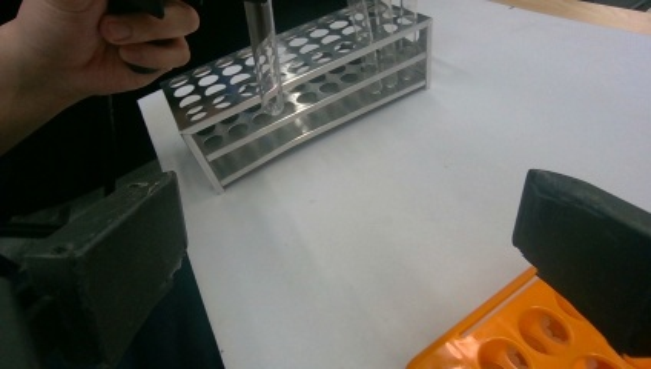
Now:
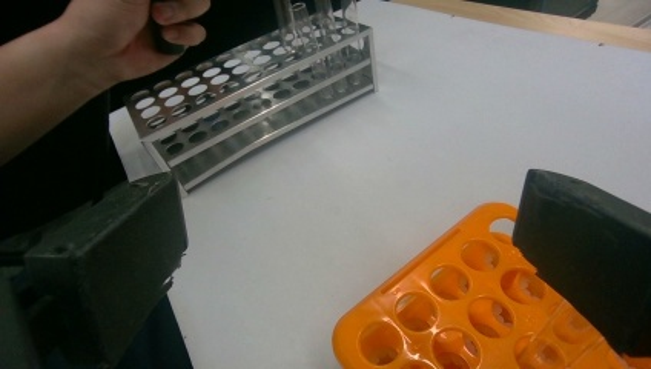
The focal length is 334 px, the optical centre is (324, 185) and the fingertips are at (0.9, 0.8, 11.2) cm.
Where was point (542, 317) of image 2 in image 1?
out of view
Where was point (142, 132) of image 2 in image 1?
[181, 123]
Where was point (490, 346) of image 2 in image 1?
out of view
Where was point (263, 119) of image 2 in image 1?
[305, 114]
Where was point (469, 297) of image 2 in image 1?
[571, 351]
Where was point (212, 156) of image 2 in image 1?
[250, 151]
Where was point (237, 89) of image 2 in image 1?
[281, 81]
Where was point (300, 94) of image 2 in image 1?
[347, 89]
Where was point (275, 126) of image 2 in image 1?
[318, 123]
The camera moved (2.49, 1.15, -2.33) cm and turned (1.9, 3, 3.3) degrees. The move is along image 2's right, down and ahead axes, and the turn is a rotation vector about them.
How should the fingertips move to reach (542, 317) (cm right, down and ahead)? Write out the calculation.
Same point in image 1: out of view, so can't triangulate
Estimated depth ≈ 14.2 cm
Right of the camera ≈ 9.4 cm
Down from the camera ≈ 5.7 cm
Offset = (right, down, depth) - fingertips = (9.4, 5.7, 14.2) - (0.9, 0.8, 11.2) = (8.5, 4.9, 3.0) cm
Between the fingers? no
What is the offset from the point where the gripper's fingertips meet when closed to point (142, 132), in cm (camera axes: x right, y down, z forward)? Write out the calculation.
Same point in image 1: (181, 123)
Lens distortion: small
Without the rotation = (181, 123) rotated by (-1.9, -3, -3.3) degrees = (158, 142)
Disparity in x = 158 - 142 = 16 px
Pixels from centre = 158 - 324 = -166 px
Depth = (focal length * move right - pixels from centre * move ahead) / disparity = (334 * 2.49 - (-166) * (-2.33)) / 16 = (831.66 - 386.78) / 16 = 444.88 / 16 = 27.8 cm
Right of the camera ≈ -15.3 cm
Down from the camera ≈ -4.4 cm
Offset = (right, down, depth) - fingertips = (-15.3, -4.4, 27.8) - (0.9, 0.8, 11.2) = (-16.2, -5.2, 16.6) cm
Between the fingers? no
